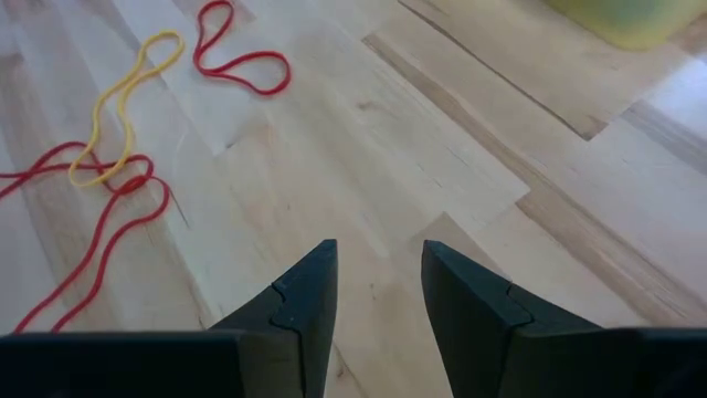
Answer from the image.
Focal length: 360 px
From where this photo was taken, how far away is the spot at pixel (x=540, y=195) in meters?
0.192
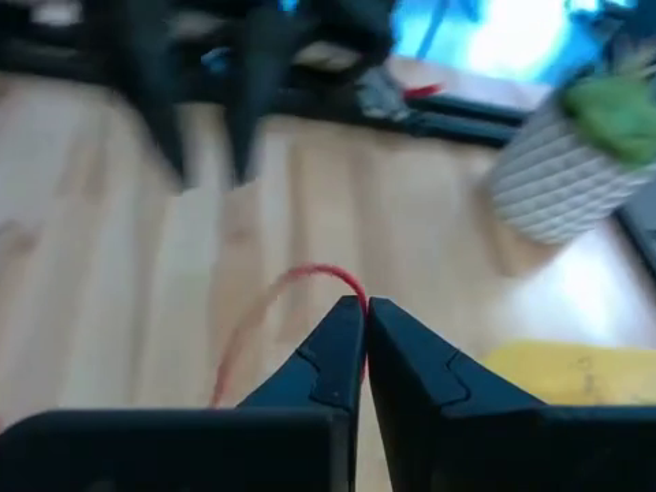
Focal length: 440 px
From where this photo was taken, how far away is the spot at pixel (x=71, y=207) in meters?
0.371
